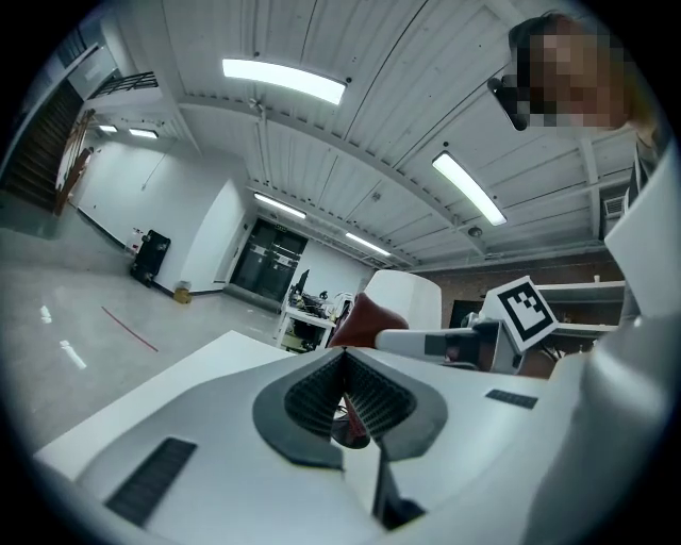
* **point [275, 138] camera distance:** 6.2 ft
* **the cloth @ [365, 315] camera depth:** 0.6 ft
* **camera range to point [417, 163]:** 5.5 ft
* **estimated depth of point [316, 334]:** 6.8 ft
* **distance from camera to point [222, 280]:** 12.5 ft
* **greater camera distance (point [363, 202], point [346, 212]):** point [346, 212]
